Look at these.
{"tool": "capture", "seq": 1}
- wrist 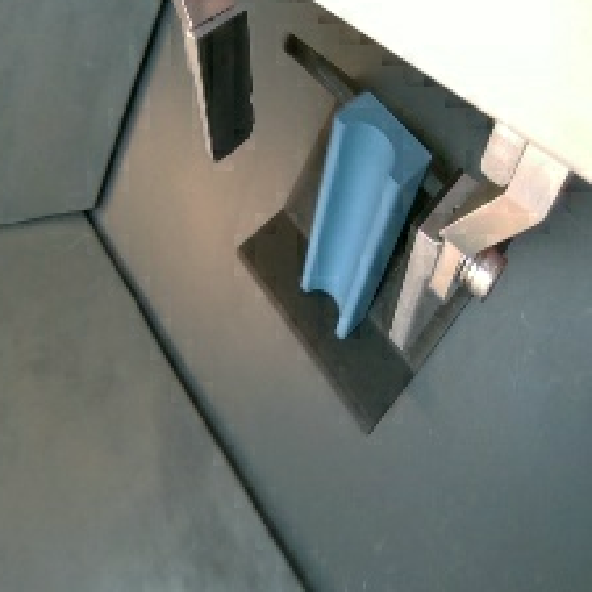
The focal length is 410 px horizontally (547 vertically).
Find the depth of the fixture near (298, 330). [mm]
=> I'd say 249 mm.
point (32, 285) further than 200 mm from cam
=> Yes.
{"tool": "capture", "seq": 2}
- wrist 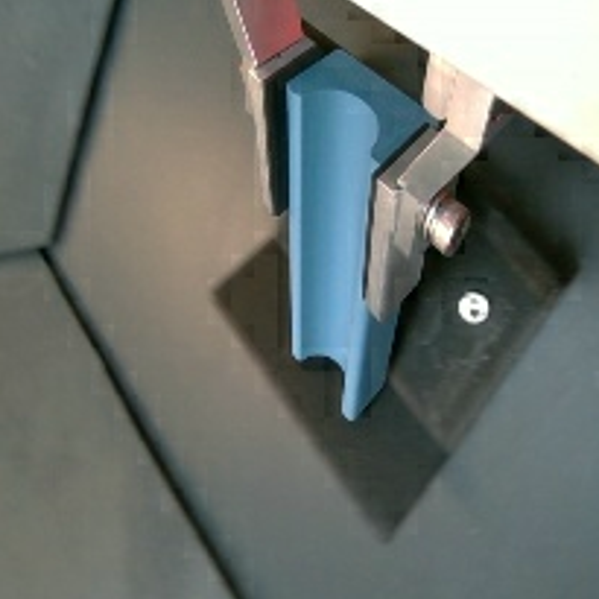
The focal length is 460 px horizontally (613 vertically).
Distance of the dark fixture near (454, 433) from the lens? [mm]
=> 192 mm.
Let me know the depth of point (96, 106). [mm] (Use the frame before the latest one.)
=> Point (96, 106) sits about 354 mm away.
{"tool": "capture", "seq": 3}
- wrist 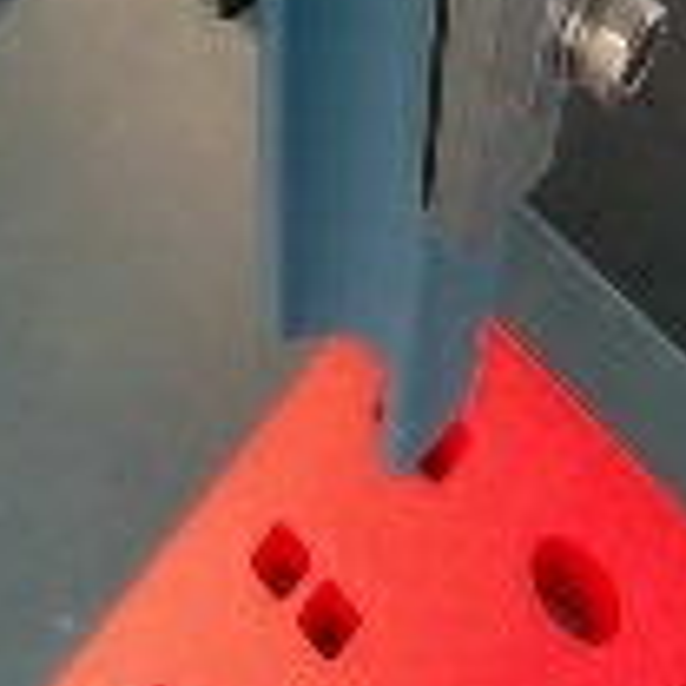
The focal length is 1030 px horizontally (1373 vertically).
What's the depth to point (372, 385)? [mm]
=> I'd estimate 422 mm.
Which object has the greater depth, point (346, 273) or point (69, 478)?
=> The more distant is point (69, 478).
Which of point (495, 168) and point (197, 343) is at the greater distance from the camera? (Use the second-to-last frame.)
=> Point (197, 343) lies farther out.
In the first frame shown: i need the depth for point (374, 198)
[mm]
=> Around 189 mm.
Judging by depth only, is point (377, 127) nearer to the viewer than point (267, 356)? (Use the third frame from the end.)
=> Yes.
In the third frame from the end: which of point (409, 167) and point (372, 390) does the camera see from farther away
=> Farther: point (372, 390)
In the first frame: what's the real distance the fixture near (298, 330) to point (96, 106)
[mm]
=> It comes to 248 mm.
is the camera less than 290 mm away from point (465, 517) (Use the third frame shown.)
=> No.
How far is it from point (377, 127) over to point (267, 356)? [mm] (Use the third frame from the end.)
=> Straight line: 169 mm.
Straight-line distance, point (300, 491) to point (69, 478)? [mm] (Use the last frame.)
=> I'd say 116 mm.
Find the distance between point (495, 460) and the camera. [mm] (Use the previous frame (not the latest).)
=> Its depth is about 189 mm.
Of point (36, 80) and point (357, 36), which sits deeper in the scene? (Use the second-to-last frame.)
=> The farther one is point (36, 80).
